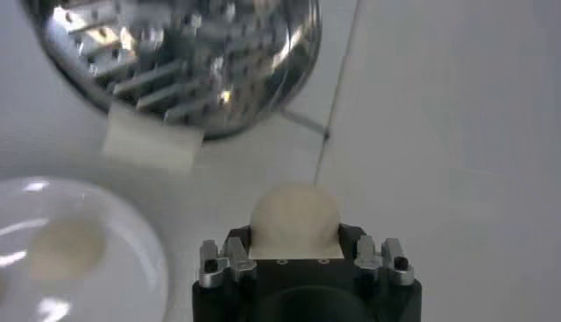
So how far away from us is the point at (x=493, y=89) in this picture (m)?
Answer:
0.910 m.
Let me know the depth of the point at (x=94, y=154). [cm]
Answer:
41.7 cm.
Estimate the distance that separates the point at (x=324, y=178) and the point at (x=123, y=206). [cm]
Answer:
36.8 cm.
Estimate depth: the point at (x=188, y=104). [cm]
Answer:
34.0 cm.
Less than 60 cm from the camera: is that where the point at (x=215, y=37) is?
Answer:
Yes.
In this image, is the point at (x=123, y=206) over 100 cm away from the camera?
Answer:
No.
